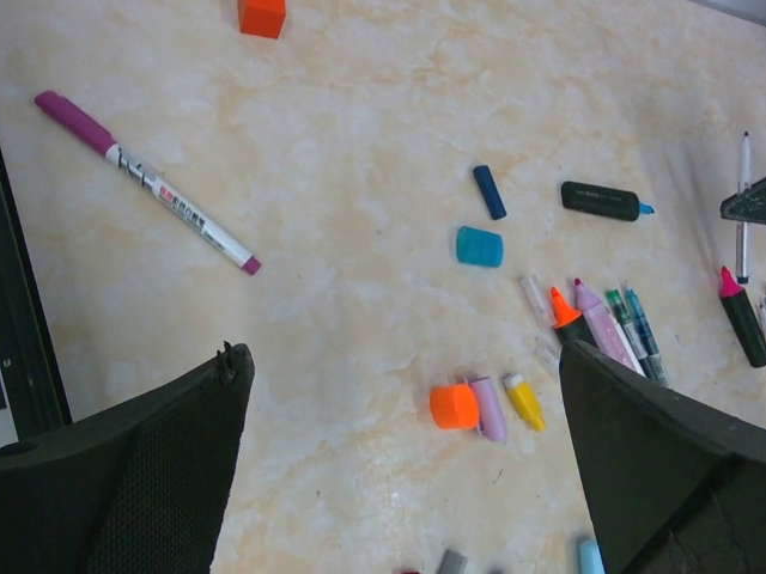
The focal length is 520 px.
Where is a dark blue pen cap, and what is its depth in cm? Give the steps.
Pixel: (484, 176)
Endpoints: (478, 165), (501, 218)
Size in pixels = √((501 − 478)² + (218 − 165)²) = 58 px
Physical size ≈ 4.3 cm
Distance from the camera = focal length × physical size / size in pixels = 520 × 4.3 / 58 = 38.6 cm
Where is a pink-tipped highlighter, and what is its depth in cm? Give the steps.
Pixel: (56, 107)
Endpoints: (40, 93), (260, 267)
Size in pixels = √((260 − 40)² + (267 − 93)²) = 280 px
Physical size ≈ 14.3 cm
Distance from the camera = focal length × physical size / size in pixels = 520 × 14.3 / 280 = 26.6 cm
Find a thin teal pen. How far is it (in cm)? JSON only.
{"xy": [645, 334], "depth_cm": 42.4}
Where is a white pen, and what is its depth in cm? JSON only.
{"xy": [745, 154], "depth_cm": 48.5}
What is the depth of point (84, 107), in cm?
28.3
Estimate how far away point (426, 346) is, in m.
0.34
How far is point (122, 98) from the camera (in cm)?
29.4
